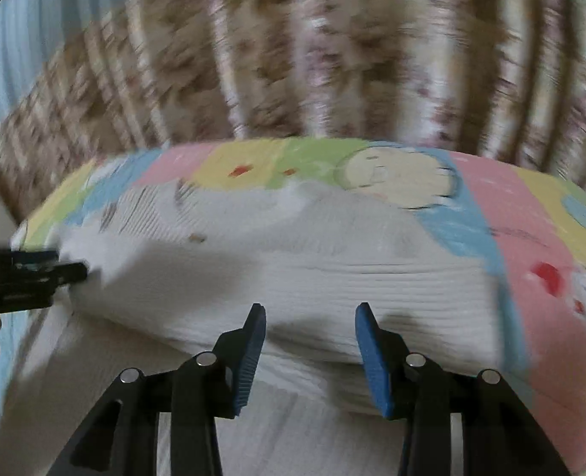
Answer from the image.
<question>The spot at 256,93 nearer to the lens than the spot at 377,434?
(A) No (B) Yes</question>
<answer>(A) No</answer>
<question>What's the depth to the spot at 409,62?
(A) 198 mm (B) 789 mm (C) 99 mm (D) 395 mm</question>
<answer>(D) 395 mm</answer>
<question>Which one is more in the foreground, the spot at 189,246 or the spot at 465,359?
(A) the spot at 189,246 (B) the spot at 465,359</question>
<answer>(B) the spot at 465,359</answer>
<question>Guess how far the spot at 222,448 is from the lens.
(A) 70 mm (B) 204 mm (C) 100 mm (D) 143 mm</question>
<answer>(C) 100 mm</answer>
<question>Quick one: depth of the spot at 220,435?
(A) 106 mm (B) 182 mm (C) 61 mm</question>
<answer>(A) 106 mm</answer>
